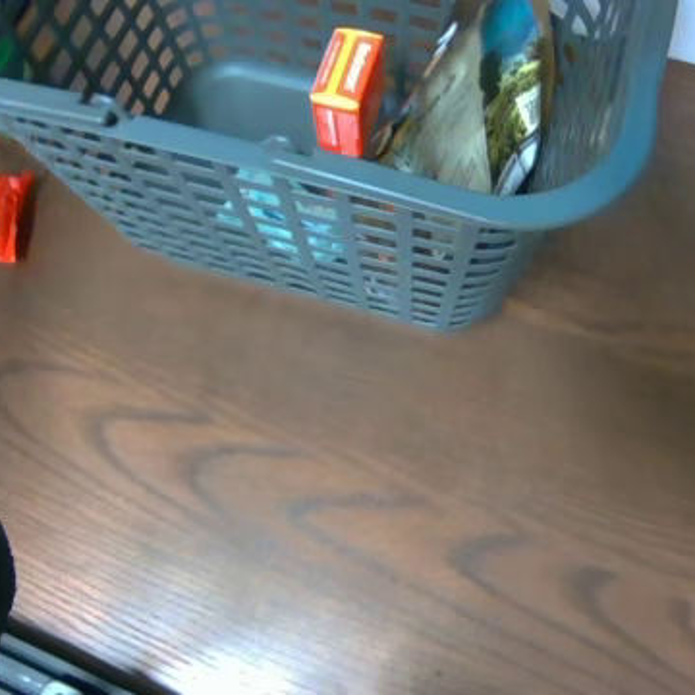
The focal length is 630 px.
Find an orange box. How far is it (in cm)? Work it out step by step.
Pixel: (346, 97)
Opposite edges: (315, 80), (381, 102)
Span in the image = √((381 − 315)² + (102 − 80)²) = 70 px
Physical span ≈ 5.4 cm
Distance = focal length × physical span ÷ span in the image = 630 × 5.4 ÷ 70 = 48.6 cm
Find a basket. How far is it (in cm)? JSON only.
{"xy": [149, 89], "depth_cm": 60.0}
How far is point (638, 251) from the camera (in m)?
0.587
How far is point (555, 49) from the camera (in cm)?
48.0
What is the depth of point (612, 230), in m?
0.596
